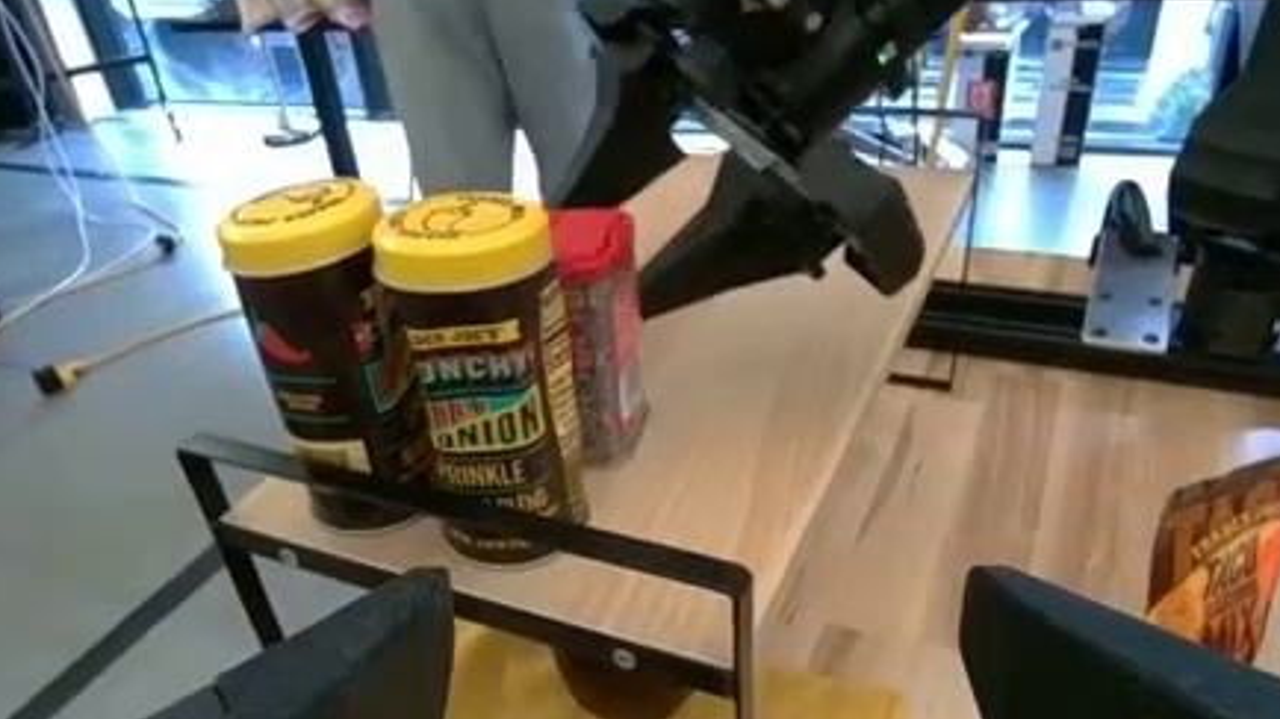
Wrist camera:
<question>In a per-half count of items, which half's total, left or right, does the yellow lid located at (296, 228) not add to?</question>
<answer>right</answer>
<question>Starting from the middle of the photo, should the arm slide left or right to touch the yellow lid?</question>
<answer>left</answer>
